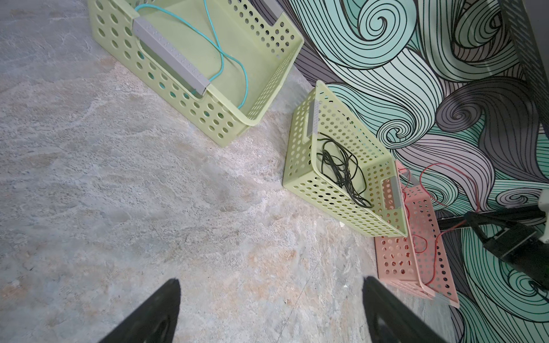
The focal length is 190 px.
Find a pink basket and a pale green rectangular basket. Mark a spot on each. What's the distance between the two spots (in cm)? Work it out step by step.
Pink basket: at (405, 268), depth ≈ 39.2 cm
Pale green rectangular basket: at (364, 219), depth ≈ 36.8 cm
Difference in the image plane ≈ 13.6 cm
Depth difference = 39.2 − 36.8 = 2.4 cm
Straight-line distance = √(difference in the image plane² + depth difference²) = √(13.6² + 2.4²) = 13.8 cm
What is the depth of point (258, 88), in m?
0.38
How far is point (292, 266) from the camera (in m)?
0.30
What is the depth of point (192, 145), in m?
0.26
